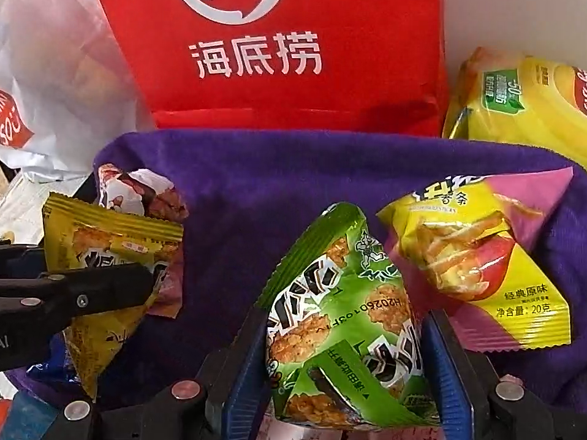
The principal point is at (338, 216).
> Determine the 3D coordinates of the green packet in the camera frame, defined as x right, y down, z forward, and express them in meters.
-0.002, 0.029, 0.093
